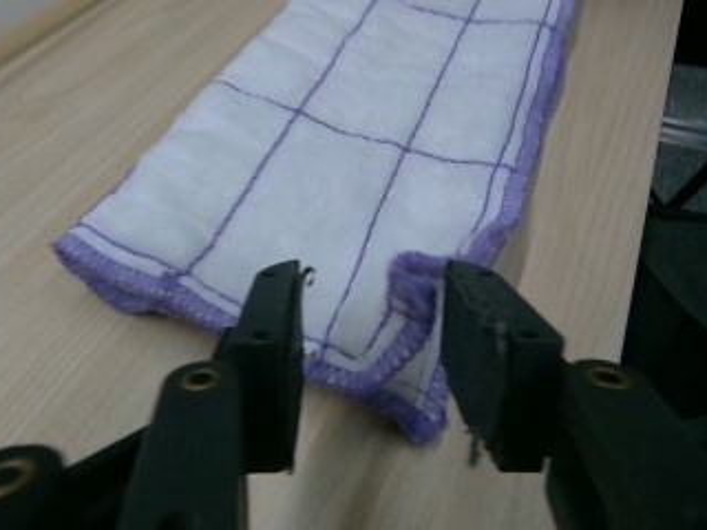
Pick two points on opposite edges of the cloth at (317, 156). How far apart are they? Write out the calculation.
Physical span ≈ 12.8 cm
Edges: (185, 108), (513, 228)
Span in the image = √((513 − 185)² + (228 − 108)²) = 349 px
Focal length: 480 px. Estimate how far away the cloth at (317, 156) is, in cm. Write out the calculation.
Depth = focal length × physical span ÷ span in the image = 480 × 12.8 ÷ 349 = 17.6 cm
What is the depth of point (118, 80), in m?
0.226
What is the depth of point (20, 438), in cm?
12.9
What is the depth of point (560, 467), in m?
0.069
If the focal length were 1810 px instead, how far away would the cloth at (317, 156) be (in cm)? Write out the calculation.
Depth = focal length × physical span ÷ span in the image = 1810 × 12.8 ÷ 349 = 66.4 cm
